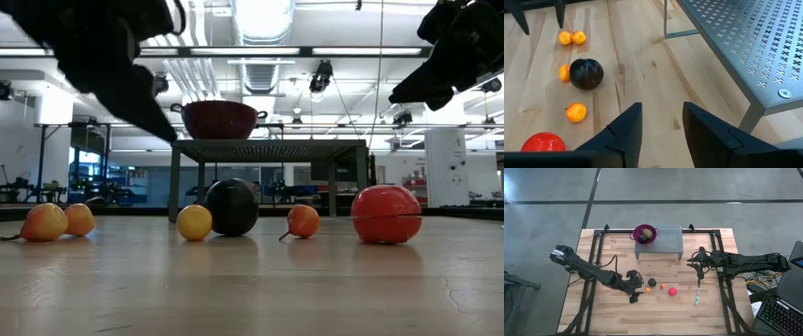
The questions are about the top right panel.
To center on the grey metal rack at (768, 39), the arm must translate right.
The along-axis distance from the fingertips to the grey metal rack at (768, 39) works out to 12 cm.
